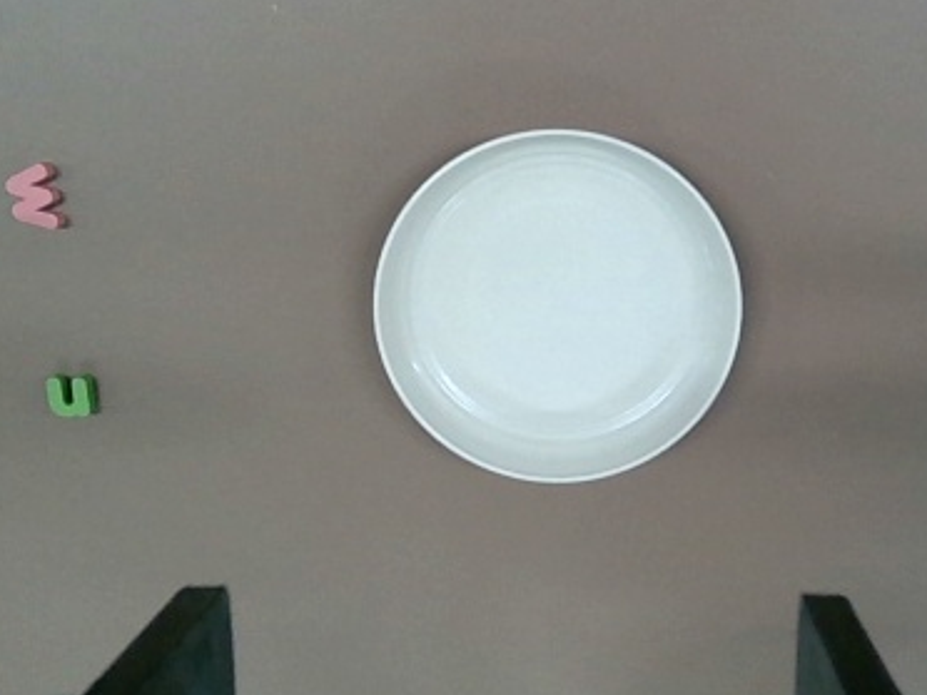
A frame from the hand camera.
In gripper-forward terms, how far away is the plate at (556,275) from the tips? In cm, please.
That'd be 37.5 centimeters.
How much higher or lower than the tool line is the plate, as seen by the wrist camera? In cm, please.
Should be 1.1 centimeters up.
